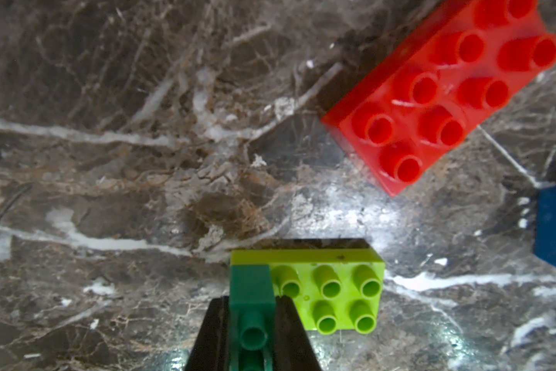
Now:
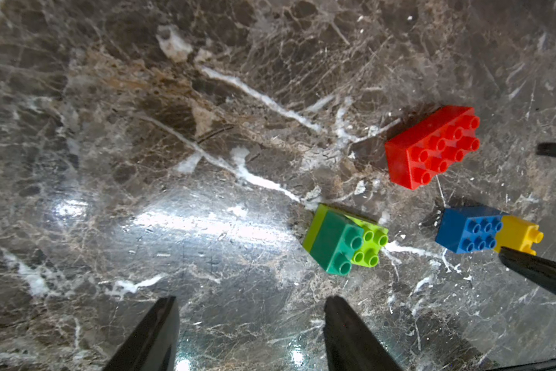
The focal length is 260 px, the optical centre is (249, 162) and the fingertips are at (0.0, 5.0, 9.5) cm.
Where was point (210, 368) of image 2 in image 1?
out of view
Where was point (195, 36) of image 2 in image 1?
out of view
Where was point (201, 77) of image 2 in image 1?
out of view
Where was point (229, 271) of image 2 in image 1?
[128, 362]
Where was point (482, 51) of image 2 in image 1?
out of view
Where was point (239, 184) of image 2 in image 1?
[82, 255]
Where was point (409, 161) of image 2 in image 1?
[355, 145]
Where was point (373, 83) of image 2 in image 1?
[244, 25]
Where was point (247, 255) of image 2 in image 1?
[143, 339]
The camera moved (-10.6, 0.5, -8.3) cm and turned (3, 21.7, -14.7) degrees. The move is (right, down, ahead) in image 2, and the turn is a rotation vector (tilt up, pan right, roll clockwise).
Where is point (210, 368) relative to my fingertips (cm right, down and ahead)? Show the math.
In image 1: out of view, so can't triangulate
Depth by eye ≈ 18.4 cm
Right of the camera ≈ -2.8 cm
Down from the camera ≈ 13.7 cm
Offset = (right, down, depth) - fingertips = (-2.8, 13.7, 18.4) - (0.0, 5.0, 9.5) = (-2.8, 8.7, 8.9) cm
Between the fingers? no
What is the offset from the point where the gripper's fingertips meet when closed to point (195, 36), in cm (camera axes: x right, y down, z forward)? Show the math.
In image 1: out of view, so can't triangulate
Depth by eye ≈ 12.7 cm
Right of the camera ≈ -2.6 cm
Down from the camera ≈ -5.8 cm
Offset = (right, down, depth) - fingertips = (-2.6, -5.8, 12.7) - (0.0, 5.0, 9.5) = (-2.6, -10.8, 3.2) cm
Between the fingers? no
